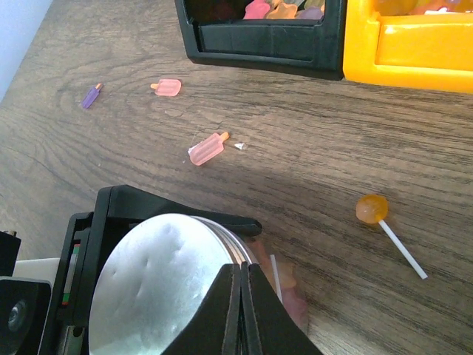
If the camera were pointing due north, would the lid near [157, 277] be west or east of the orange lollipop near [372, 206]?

west

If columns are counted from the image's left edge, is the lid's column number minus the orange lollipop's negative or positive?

negative

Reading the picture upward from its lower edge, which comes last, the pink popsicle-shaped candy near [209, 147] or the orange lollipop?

the pink popsicle-shaped candy

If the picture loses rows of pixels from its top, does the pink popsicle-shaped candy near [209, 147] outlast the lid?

no

